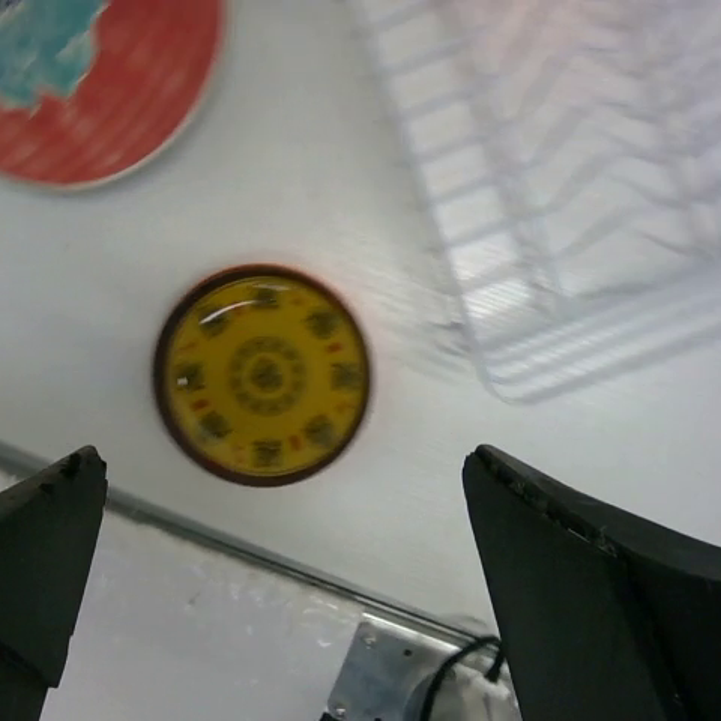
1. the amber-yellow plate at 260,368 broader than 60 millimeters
yes
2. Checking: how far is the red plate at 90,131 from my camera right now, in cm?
38 centimeters.
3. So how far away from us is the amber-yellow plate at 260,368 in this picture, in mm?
It's about 410 millimeters away.
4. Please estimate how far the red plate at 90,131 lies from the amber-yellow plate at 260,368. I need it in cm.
It's about 19 centimeters.
